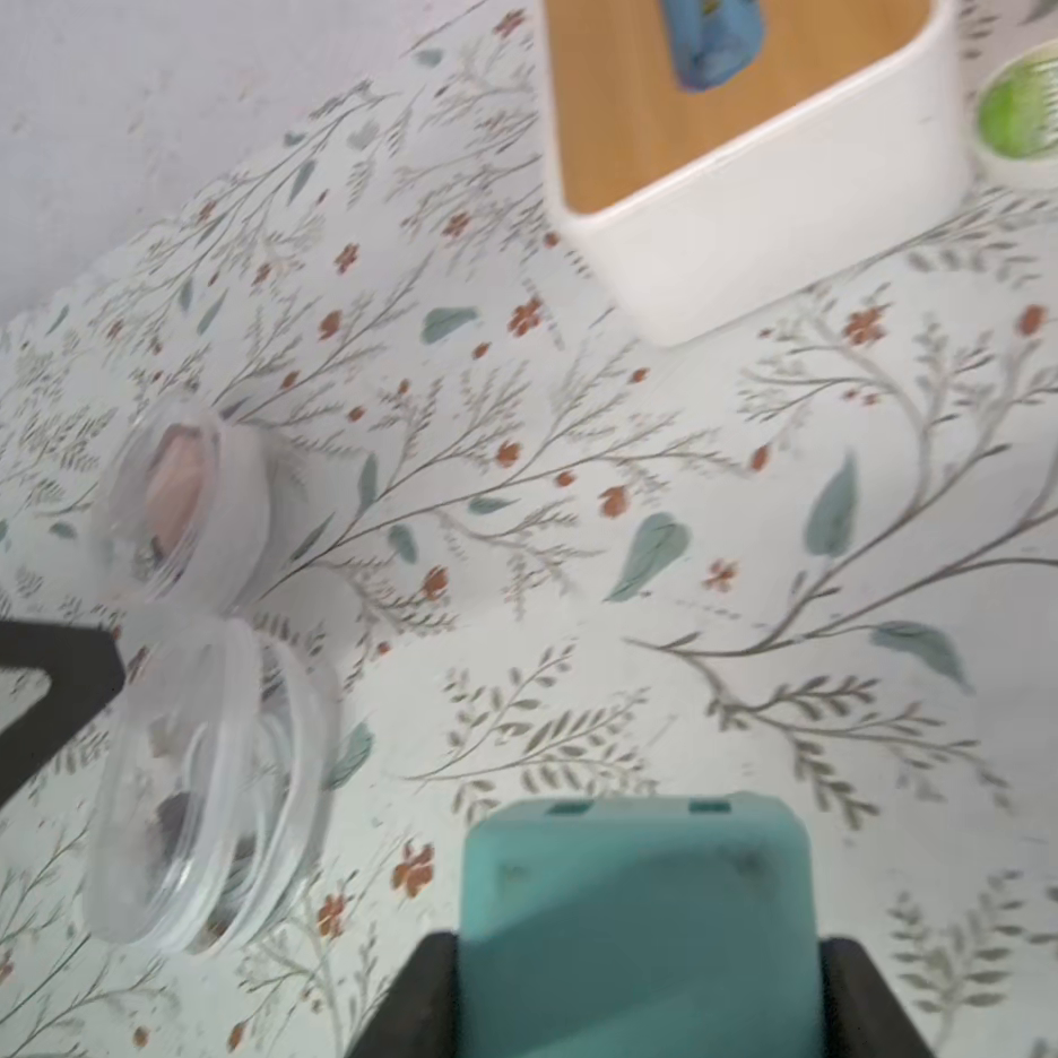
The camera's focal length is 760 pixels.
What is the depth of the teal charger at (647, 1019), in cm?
8.3
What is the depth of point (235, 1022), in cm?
25.8
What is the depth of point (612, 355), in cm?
28.9
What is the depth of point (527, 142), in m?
0.363
